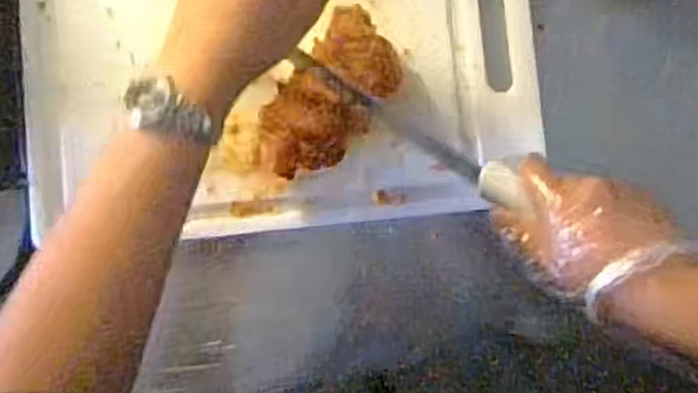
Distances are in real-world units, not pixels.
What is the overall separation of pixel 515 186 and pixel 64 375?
24.8cm

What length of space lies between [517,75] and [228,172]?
21.1 centimetres

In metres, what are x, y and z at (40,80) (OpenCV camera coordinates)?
(-0.201, -0.077, 0.535)

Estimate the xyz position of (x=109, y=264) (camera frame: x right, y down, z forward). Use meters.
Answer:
(-0.115, 0.032, 0.398)

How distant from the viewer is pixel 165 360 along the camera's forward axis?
0.645m

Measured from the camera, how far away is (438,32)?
53.7cm

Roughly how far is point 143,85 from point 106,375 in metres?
0.143

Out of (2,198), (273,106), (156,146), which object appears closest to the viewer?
(156,146)

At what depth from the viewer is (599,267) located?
40.4 centimetres

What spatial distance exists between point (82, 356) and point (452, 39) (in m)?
0.307

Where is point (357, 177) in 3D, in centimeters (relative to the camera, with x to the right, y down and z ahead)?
(0.7, -1.3, 53.7)

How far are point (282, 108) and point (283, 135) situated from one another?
0.056 ft

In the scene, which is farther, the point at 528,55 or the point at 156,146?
the point at 528,55

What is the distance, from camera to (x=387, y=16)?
0.539m

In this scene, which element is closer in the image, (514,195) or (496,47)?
(514,195)

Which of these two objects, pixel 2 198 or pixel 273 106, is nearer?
pixel 273 106

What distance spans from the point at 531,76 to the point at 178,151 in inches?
10.15

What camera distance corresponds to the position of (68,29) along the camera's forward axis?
53.7 centimetres

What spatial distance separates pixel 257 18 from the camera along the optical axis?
1.335ft

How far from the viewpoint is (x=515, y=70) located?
54.1 cm

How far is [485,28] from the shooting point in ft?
1.792

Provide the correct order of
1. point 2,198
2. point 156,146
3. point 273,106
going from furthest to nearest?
point 2,198, point 273,106, point 156,146

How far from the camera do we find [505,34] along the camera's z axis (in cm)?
54.4
